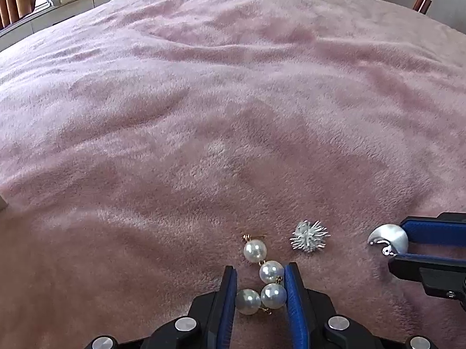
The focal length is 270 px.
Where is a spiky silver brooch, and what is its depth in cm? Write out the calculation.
Pixel: (309, 236)
Edge pixels: (305, 252), (313, 223)
Apparent span = sqrt((313 - 305)^2 + (252 - 223)^2) = 30 px
Physical span: about 1.7 cm
Depth = focal length * physical span / apparent span = 270 * 1.7 / 30 = 15.3 cm
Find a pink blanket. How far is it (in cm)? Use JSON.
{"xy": [188, 115], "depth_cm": 19.7}
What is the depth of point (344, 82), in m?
0.228
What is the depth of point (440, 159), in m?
0.174
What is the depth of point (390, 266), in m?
0.131
